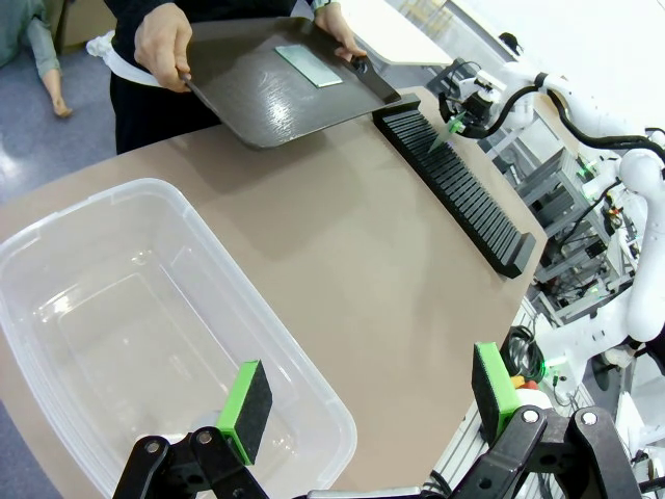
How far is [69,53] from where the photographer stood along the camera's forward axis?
1.53 meters

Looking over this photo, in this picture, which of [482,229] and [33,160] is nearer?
[482,229]

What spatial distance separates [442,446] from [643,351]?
10.016 ft

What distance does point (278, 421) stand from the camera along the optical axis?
1.268ft

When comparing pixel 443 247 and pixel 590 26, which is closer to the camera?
pixel 443 247

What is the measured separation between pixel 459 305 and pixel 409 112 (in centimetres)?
49.8

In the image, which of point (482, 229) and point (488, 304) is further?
point (482, 229)

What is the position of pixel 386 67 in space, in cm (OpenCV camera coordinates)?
(18.4, -64.9, 118.4)

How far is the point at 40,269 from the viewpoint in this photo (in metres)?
0.29

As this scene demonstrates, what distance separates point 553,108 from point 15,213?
2.97m

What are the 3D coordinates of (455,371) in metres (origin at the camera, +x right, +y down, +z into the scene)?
(0.197, 0.187, 0.563)

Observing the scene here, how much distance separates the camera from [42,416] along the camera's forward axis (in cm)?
26.2

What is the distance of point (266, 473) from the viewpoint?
1.149ft

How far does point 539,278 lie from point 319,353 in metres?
2.59

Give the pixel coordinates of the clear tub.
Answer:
(125, 322)

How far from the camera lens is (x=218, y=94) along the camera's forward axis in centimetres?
46.1

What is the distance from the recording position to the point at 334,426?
328mm

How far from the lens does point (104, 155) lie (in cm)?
141.5
